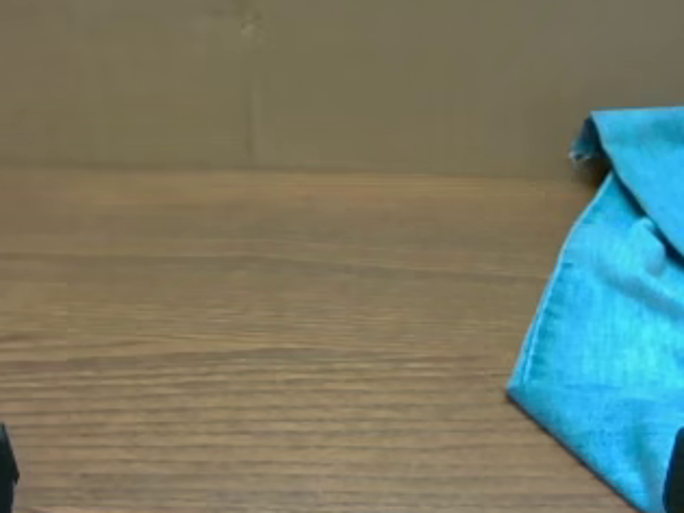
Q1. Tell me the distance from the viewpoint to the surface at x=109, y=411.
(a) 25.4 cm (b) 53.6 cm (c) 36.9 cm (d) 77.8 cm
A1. c

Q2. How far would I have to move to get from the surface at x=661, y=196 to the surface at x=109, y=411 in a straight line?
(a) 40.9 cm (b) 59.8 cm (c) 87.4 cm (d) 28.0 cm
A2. a

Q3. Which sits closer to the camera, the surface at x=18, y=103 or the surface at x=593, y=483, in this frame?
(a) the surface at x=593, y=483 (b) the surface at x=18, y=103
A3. a

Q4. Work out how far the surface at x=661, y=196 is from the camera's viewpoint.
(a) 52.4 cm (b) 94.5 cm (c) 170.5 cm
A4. a

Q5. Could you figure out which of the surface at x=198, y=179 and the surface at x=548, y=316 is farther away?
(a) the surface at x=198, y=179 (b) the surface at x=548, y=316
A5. a

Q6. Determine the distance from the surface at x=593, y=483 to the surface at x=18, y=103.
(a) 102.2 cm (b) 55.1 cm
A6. b

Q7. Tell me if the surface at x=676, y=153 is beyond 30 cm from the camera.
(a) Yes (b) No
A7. a

